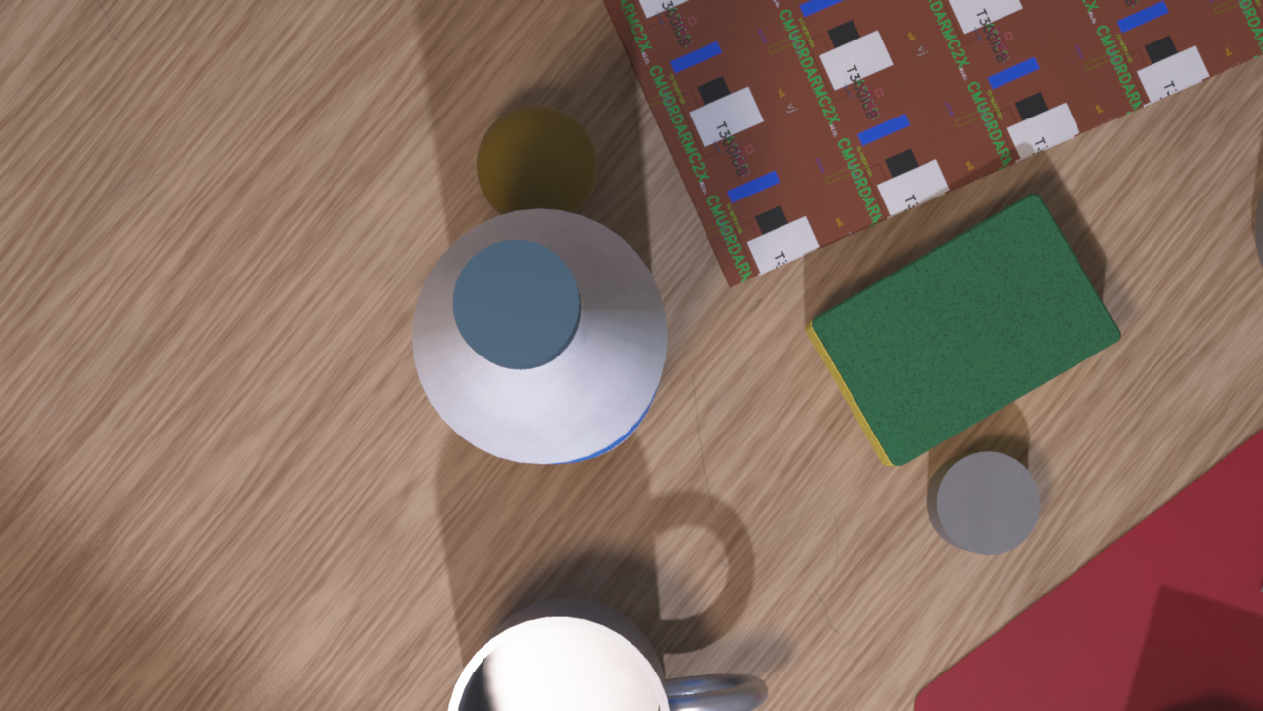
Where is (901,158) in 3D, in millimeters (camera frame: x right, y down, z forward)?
(106, -77, 734)

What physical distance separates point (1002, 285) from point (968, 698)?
16.3cm

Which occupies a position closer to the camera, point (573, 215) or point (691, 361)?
point (573, 215)

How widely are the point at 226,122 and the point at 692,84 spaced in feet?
0.613

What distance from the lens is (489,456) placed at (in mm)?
738

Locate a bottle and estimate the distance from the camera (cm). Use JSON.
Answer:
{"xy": [541, 338], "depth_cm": 43.9}

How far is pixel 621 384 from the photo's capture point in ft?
1.746

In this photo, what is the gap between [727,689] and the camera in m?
0.660

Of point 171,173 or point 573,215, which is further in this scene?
point 171,173

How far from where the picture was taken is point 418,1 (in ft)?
2.456

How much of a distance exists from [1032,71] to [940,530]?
0.184 metres

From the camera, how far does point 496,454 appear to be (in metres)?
0.551

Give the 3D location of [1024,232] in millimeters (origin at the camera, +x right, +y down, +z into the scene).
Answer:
(150, -47, 710)

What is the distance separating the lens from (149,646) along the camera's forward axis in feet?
2.408

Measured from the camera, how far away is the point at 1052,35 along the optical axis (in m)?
0.737

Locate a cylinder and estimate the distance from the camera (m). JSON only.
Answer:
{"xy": [983, 503], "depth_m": 0.710}

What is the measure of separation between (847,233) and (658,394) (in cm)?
9.8

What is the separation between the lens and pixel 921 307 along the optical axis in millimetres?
708
